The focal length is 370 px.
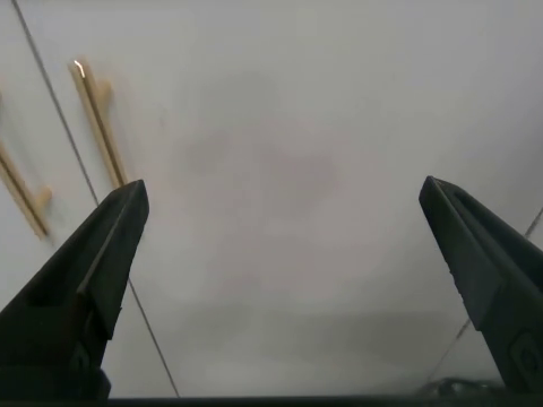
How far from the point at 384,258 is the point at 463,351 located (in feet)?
0.987

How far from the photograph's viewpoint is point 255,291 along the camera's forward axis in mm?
395

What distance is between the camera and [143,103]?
238mm

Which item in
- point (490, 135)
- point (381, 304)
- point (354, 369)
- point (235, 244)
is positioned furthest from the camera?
point (354, 369)

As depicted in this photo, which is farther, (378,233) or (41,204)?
(378,233)

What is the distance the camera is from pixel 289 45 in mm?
221

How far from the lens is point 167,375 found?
538 mm

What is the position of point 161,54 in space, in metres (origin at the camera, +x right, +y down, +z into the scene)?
(-0.066, -0.089, 0.218)

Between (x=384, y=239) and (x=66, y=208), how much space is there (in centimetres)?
28.1

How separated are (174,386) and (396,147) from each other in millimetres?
503

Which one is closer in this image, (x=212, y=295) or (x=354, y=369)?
(x=212, y=295)

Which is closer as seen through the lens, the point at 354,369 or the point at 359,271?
the point at 359,271

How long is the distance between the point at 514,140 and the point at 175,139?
0.831 ft

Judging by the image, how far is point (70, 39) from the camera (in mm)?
208

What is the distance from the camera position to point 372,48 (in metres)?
0.227

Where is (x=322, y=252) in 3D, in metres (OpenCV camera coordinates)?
(0.049, 0.048, 0.358)

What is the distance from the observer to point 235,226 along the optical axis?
1.063ft

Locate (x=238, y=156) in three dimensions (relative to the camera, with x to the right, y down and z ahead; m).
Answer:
(-0.025, -0.035, 0.273)

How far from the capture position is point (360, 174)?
295mm

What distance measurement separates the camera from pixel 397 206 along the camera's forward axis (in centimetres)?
32.3

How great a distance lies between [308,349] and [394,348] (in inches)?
4.97

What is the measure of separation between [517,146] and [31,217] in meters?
0.388

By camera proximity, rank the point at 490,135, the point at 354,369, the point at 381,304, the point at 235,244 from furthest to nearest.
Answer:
the point at 354,369
the point at 381,304
the point at 235,244
the point at 490,135
